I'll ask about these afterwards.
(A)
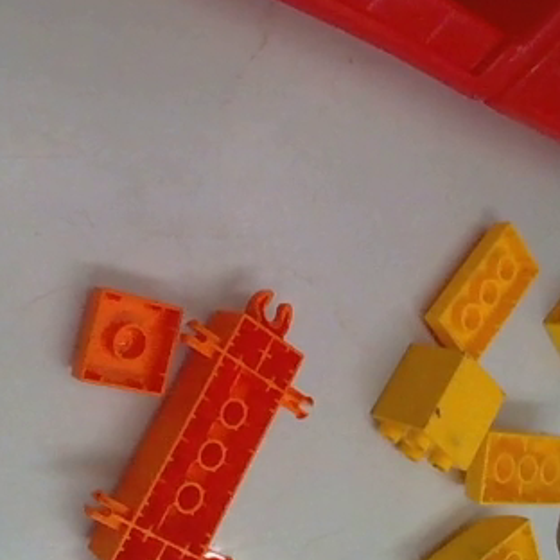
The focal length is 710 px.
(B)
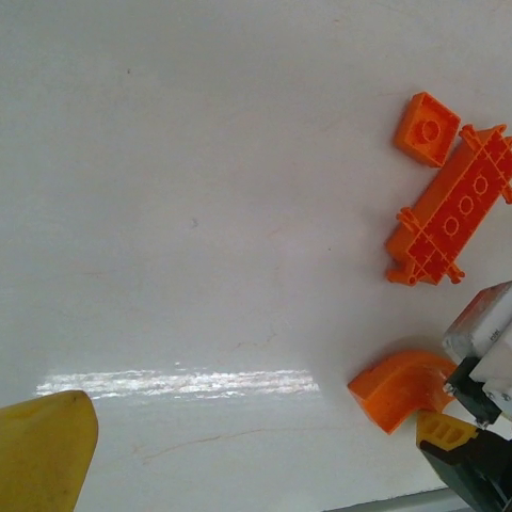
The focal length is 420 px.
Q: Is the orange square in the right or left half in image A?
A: left
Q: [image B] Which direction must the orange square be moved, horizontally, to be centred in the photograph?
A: left
